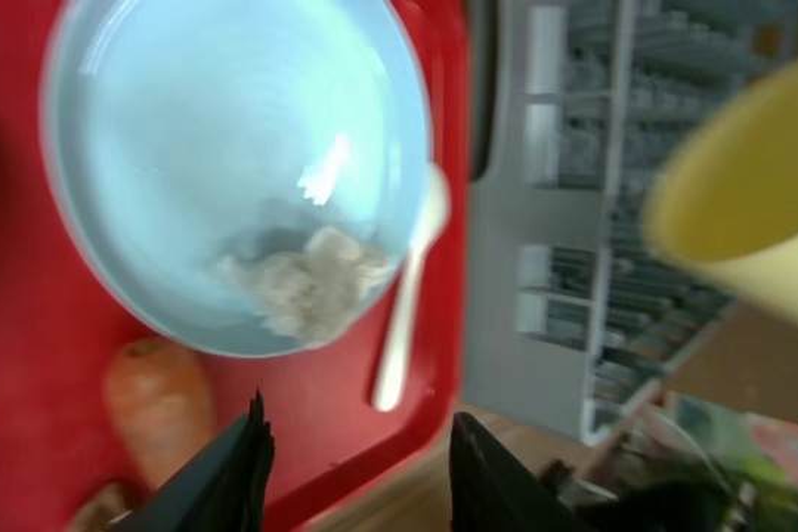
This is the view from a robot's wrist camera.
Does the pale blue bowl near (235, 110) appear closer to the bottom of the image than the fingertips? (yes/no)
No.

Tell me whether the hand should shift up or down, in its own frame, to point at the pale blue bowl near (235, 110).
up

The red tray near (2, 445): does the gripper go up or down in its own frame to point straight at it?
down

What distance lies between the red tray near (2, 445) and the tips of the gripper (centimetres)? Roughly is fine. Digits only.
15

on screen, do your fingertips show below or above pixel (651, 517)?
Above.

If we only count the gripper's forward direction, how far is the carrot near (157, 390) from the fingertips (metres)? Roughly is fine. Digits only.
0.06

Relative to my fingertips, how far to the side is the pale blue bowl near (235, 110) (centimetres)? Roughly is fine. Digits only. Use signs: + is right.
-5

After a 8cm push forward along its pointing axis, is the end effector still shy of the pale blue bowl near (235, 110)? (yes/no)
Yes.

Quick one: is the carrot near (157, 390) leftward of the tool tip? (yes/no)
Yes.

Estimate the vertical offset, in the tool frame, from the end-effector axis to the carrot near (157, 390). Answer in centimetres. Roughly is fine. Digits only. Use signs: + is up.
-4

